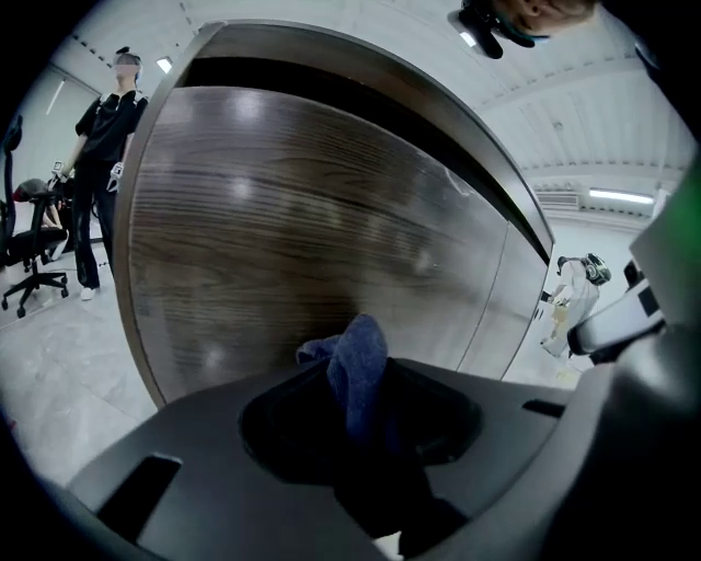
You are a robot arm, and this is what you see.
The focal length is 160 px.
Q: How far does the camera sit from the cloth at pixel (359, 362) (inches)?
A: 3.1 inches.
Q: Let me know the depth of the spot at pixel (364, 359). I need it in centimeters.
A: 8.0 centimeters.
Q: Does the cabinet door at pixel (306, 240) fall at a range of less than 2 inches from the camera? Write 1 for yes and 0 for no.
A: 0
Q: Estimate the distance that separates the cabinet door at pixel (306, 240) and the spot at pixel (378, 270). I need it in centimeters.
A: 5.4 centimeters.
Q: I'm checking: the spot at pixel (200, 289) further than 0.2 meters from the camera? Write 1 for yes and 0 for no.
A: 0
